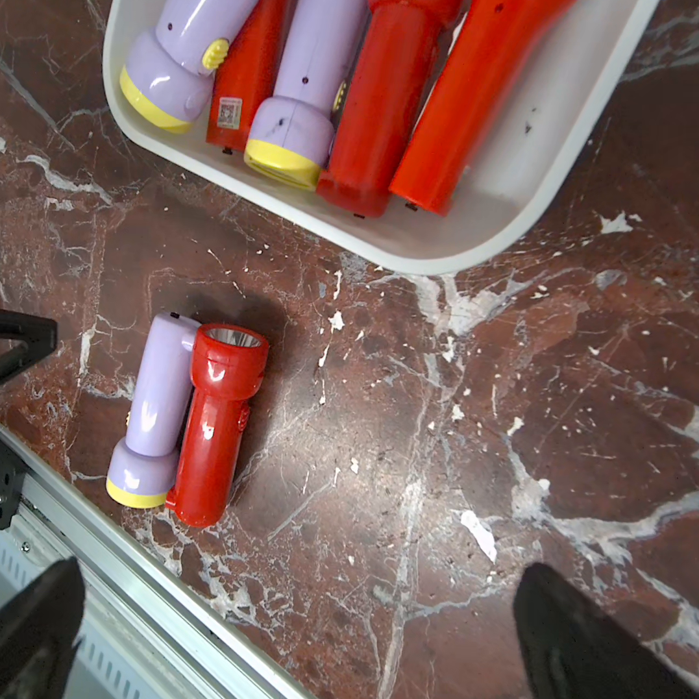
As viewed by the camera, the gripper fingers sit, relative to the white storage box at (506,191), on the left.
Carrying the red flashlight at (229,350) to the white storage box at (506,191) means a horizontal move to the right in the frame.
In this photo, the way the white storage box at (506,191) must go, left or right, to reach the lilac torch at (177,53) is left.
The answer for where the white storage box at (506,191) is vertically in the image relative to the red flashlight at (229,350) is up.
